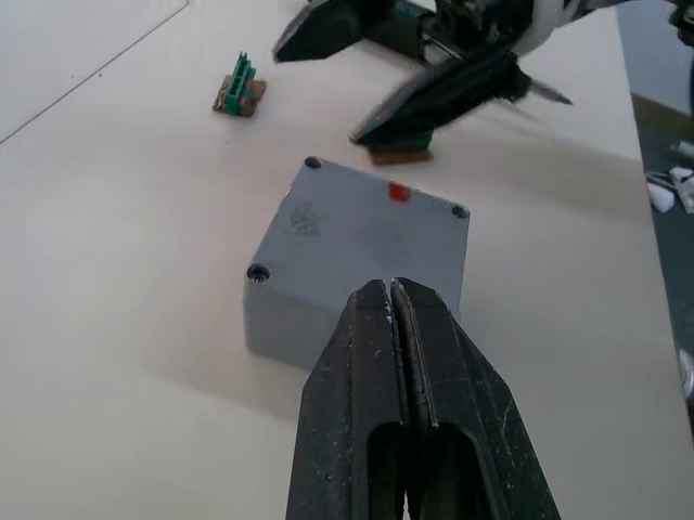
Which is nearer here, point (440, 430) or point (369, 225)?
point (440, 430)

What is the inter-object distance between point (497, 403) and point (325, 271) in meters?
0.081

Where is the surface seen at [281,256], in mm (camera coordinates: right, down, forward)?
(-21, 0, 136)

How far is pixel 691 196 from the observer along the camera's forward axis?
1120 millimetres

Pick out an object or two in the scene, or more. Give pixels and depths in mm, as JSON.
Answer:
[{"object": "small green connector", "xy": [240, 89], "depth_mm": 232}]

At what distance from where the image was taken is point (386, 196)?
0.161 metres

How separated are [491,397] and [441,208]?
0.109 metres

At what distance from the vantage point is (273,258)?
5.28 inches

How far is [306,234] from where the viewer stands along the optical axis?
0.143 metres

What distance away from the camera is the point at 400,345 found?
0.070m

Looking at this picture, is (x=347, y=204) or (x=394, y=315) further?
(x=347, y=204)

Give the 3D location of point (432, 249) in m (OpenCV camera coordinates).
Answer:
(0.030, -0.003, 0.150)

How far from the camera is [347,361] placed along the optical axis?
0.066 metres

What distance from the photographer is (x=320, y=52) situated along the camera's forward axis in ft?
0.671

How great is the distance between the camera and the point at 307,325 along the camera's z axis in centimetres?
13.8

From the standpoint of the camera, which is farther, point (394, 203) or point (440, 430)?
point (394, 203)

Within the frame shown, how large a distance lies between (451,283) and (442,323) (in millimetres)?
73

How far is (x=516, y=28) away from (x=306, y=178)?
103 millimetres
